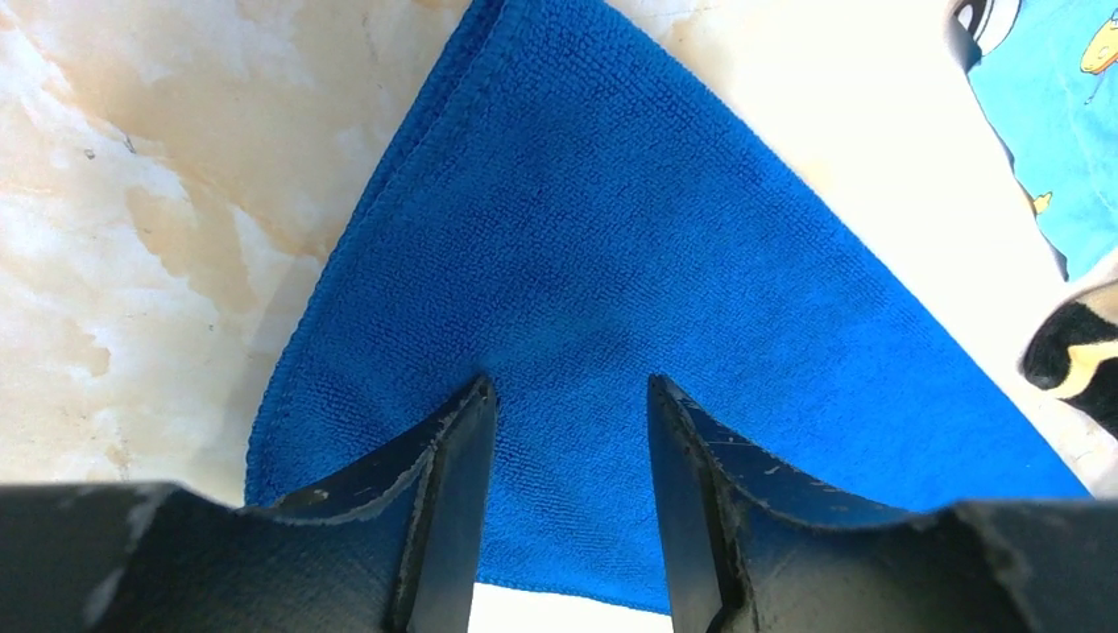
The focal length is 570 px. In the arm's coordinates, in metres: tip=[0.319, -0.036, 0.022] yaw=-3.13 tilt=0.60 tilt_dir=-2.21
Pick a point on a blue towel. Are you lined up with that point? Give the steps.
Blue towel: at (588, 244)
Going straight down, the gripper lands at: (555, 374)
Error right in the image ≈ 0.008 m
Error up in the image ≈ 0.036 m
Image right, in the arm's axes = (cos(yaw), sin(yaw)) = (cos(-3.13), sin(-3.13)) = (-1.000, -0.012)
Image up, in the arm's axes = (-sin(yaw), cos(yaw)) = (0.012, -1.000)
Move = error right × image right + error up × image up = 0.008 × (-1.000, -0.012) + 0.036 × (0.012, -1.000) = (-0.008, -0.036) m
New position = tip + move = (0.319, -0.036) + (-0.008, -0.036) = (0.311, -0.072) m
Length of the move = √((-0.008)² + (-0.036)²) = 0.037 m
Lined up (within 0.02 m)? 0.037 ≥ 0.02, so no
